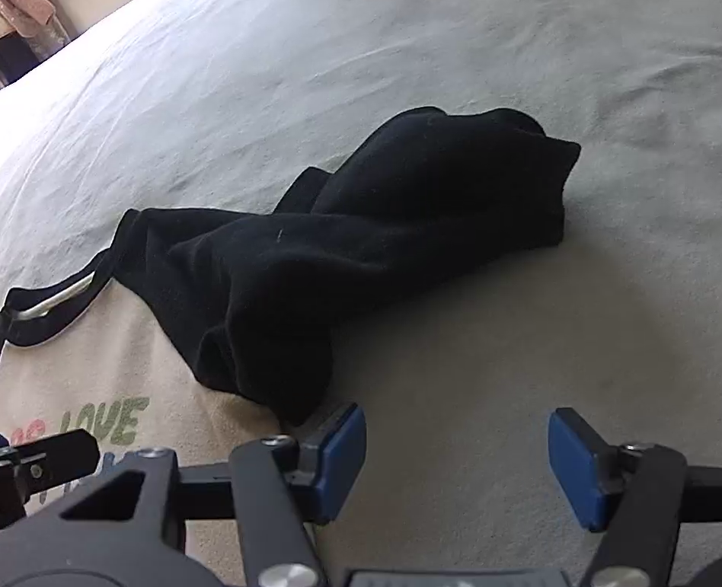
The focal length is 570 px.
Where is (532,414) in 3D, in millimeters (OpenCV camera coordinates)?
(55, 40, 177)

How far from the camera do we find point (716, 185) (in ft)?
0.625

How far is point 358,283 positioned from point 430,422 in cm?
5.6

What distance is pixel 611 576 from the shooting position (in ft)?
0.179

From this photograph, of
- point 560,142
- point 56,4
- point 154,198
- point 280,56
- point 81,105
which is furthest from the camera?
point 56,4

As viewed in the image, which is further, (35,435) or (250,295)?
(35,435)

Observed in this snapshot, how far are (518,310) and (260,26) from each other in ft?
1.597

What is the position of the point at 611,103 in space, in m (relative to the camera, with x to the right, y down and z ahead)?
(0.119, -0.093, 0.244)

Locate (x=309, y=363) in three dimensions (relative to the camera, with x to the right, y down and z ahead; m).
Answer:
(-0.019, 0.026, 0.208)

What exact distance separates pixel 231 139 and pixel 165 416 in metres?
0.222

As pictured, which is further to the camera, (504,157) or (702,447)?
(504,157)

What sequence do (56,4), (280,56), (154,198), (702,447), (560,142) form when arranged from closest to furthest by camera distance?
(702,447) < (560,142) < (154,198) < (280,56) < (56,4)

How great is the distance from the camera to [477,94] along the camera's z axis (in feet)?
0.976

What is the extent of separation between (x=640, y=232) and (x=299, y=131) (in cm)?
23.4

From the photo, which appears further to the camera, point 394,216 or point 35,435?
point 35,435

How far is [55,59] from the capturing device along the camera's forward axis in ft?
4.168

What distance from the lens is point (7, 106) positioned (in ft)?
3.978

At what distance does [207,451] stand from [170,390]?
4.7 centimetres

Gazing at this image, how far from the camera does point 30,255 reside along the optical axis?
47.1cm

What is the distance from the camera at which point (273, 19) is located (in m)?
0.551

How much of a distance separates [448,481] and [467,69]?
0.802ft

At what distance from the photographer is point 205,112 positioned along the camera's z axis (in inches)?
18.12

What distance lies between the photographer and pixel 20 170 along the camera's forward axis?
0.694 metres
